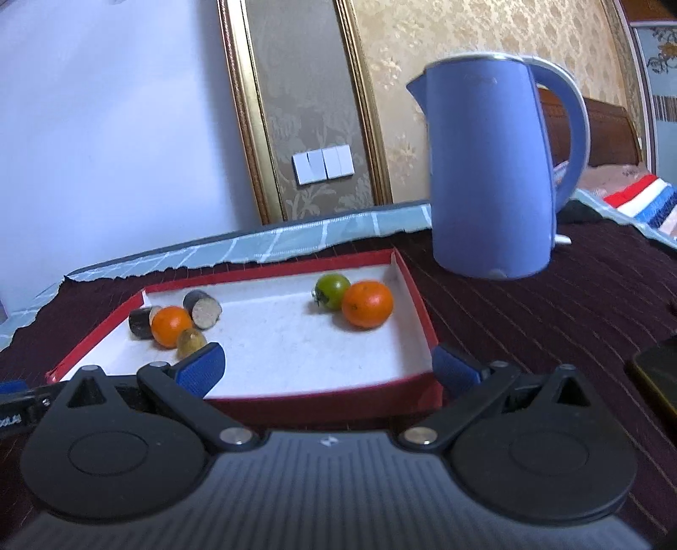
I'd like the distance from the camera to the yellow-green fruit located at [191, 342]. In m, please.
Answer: Depth: 0.248 metres.
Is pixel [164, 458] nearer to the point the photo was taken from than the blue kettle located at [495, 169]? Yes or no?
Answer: yes
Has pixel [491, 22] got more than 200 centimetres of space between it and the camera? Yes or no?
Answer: no
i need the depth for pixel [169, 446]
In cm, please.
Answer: Somewhere near 4.9 centimetres.
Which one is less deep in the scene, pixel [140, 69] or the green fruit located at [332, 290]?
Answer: The green fruit located at [332, 290] is closer to the camera.
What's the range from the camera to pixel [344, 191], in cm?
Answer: Depth: 94.6 centimetres.
